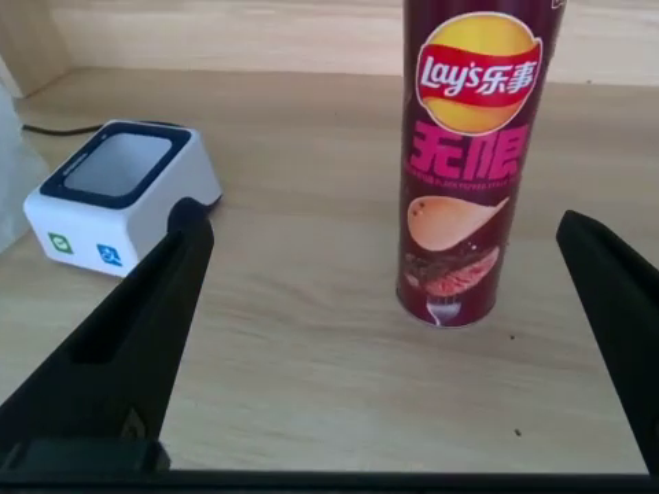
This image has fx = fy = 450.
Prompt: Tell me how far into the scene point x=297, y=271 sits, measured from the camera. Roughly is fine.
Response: Around 33 cm.

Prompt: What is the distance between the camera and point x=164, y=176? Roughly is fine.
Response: Around 32 cm.

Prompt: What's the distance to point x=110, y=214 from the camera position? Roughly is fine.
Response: Around 30 cm.

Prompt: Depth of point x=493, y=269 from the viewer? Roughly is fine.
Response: Around 25 cm.

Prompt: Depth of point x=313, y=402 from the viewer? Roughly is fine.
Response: Around 26 cm.

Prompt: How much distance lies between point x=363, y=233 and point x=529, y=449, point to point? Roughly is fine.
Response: Around 19 cm.

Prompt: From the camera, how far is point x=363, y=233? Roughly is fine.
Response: Around 35 cm.

